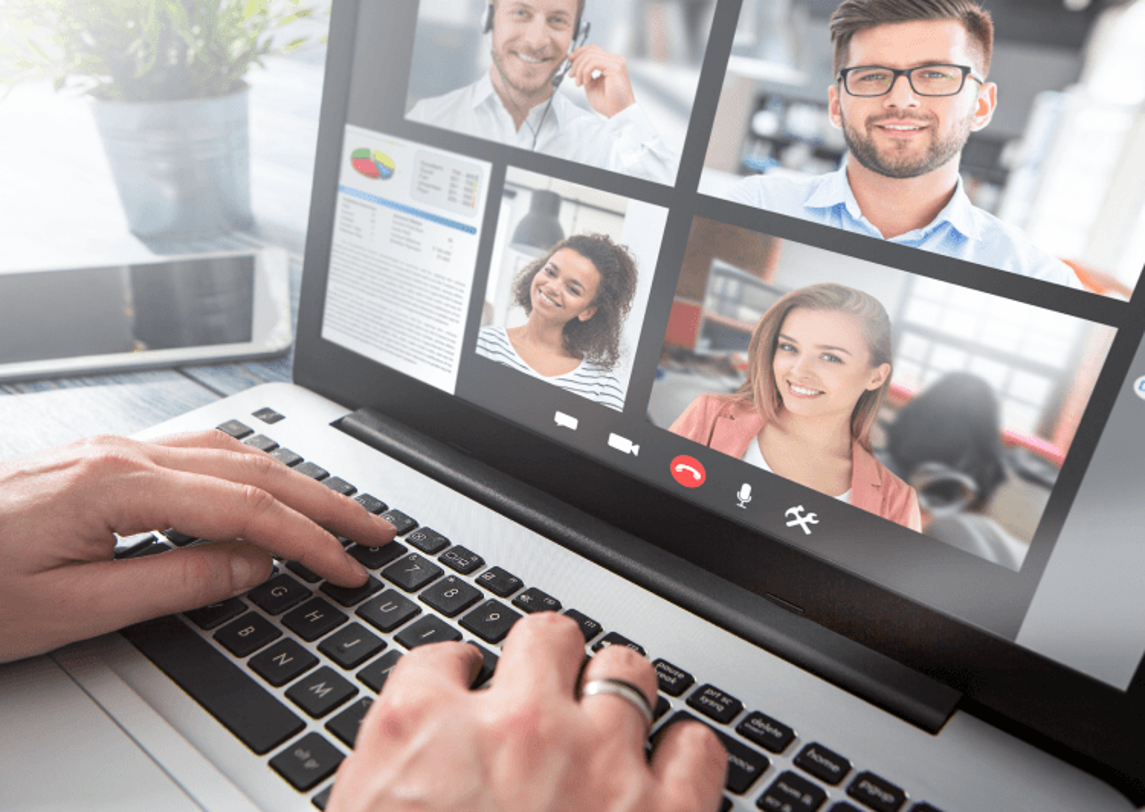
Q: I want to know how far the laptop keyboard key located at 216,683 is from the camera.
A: About 30.1 centimeters from the camera.
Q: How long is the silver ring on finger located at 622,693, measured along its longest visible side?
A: About 2.0 centimeters.
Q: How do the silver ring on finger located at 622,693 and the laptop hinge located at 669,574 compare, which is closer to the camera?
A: The silver ring on finger is closer to the camera.
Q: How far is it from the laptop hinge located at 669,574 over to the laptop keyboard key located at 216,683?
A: 16.6 centimeters or so.
